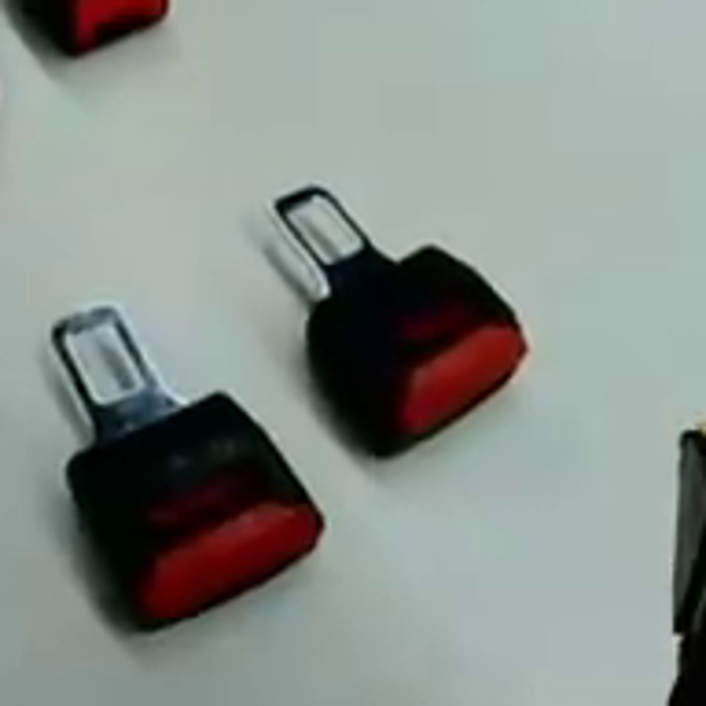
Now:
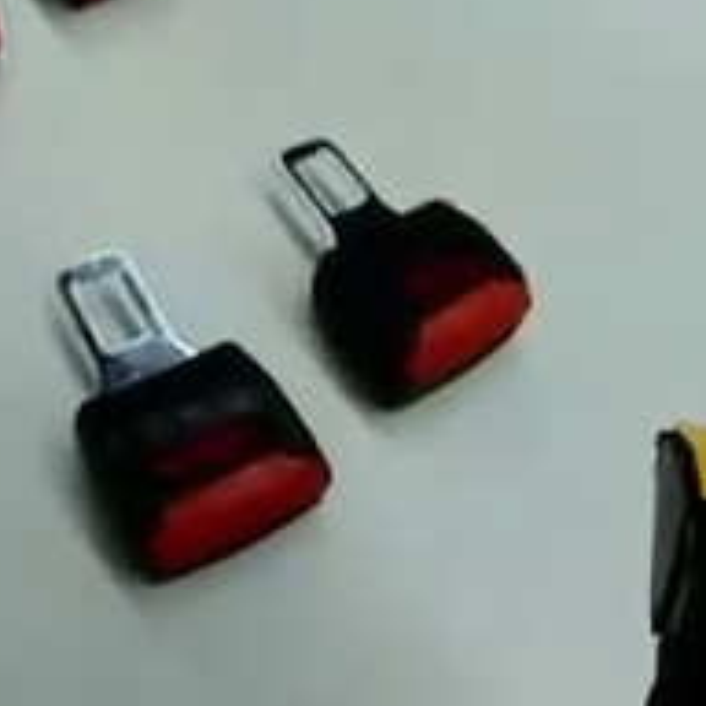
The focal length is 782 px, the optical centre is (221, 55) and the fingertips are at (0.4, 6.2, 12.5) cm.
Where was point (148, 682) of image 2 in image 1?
out of view
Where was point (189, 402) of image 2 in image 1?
[180, 452]
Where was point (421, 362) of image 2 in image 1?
[414, 409]
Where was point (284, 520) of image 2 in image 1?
[277, 567]
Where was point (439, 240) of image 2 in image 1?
[433, 286]
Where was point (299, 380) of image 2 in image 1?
[290, 430]
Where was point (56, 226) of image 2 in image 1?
[52, 276]
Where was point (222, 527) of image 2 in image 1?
[214, 575]
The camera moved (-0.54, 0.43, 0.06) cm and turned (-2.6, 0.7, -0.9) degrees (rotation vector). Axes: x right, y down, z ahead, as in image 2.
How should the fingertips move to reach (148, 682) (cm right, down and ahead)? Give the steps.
Same point in image 1: out of view, so can't triangulate
Depth ≈ 13.9 cm
Right of the camera ≈ -1.7 cm
Down from the camera ≈ 14.7 cm
From the fingertips = (right, down, depth) - fingertips = (-1.7, 14.7, 13.9) - (0.4, 6.2, 12.5) = (-2.1, 8.5, 1.4) cm
Would the fingertips close on that exact spot? no
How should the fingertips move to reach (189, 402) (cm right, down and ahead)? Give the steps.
Same point in image 1: (180, 452)
Lens distortion: large, but it mostly cancels out here
Corrected for the turn = (180, 452) rotated by (2.6, -0.7, 0.9) degrees = (166, 408)
Parallax in x = 166 - 189 = -23 px
Pixels from centre = 166 - 221 = -55 px
Depth = (focal length * move right - pixels from centre * move ahead) / parallax = (782 * (-0.54) - (-55) * 0.06) / (-23) = (-422.28 - (-3.3)) / (-23) = -418.98 / (-23) = 18.2 cm
Right of the camera ≈ -0.8 cm
Down from the camera ≈ 8.7 cm
From the fingertips = (right, down, depth) - fingertips = (-0.8, 8.7, 18.2) - (0.4, 6.2, 12.5) = (-1.2, 2.5, 5.7) cm
Would the fingertips close on that exact spot? no
